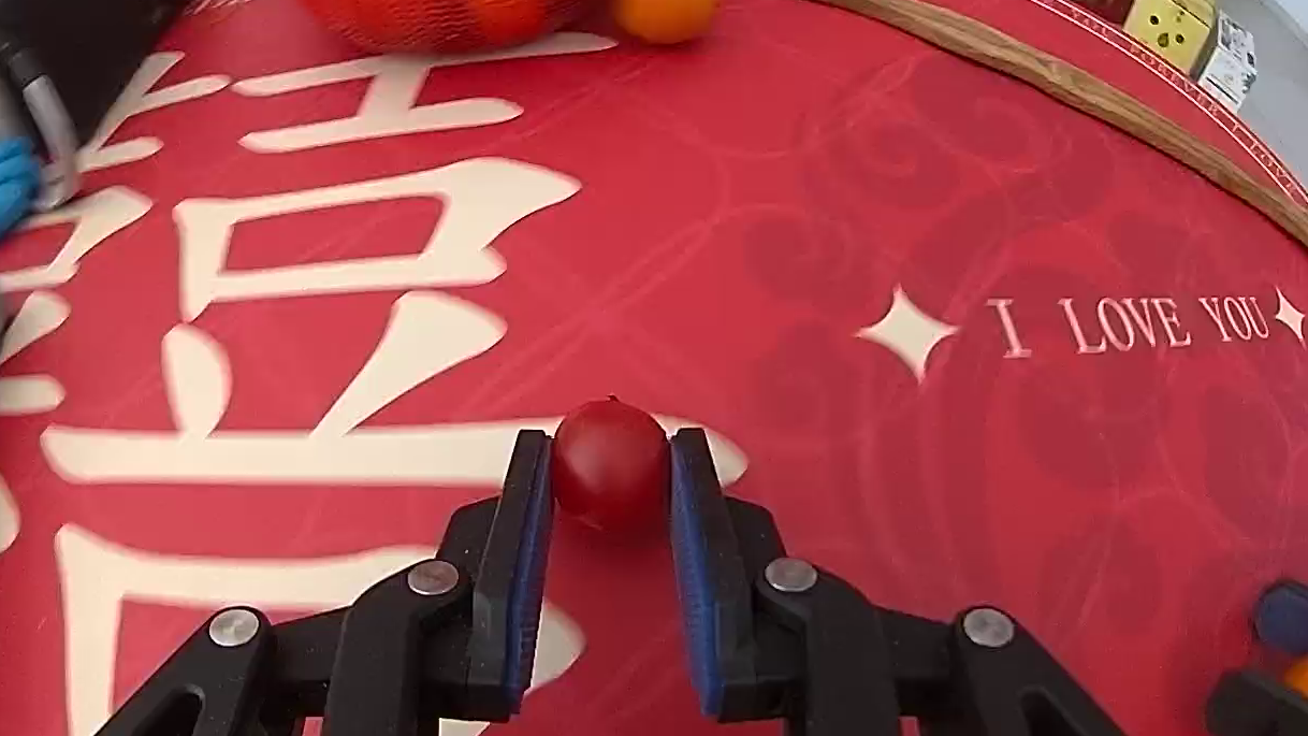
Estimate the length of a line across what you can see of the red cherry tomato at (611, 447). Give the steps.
Physical size ≈ 2.2 cm
Endpoints: (605, 531), (616, 399)
Apparent size = √((616 - 605)² + (531 - 399)²) = 132 px
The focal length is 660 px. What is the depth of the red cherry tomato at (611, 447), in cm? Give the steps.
Depth = focal length × physical size / apparent size = 660 × 2.2 / 132 = 11.0 cm
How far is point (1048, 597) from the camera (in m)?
0.109
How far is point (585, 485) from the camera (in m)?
0.101
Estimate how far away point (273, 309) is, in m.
0.159
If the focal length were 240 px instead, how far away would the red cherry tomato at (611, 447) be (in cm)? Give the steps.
Depth = focal length × physical size / apparent size = 240 × 2.2 / 132 = 4.0 cm
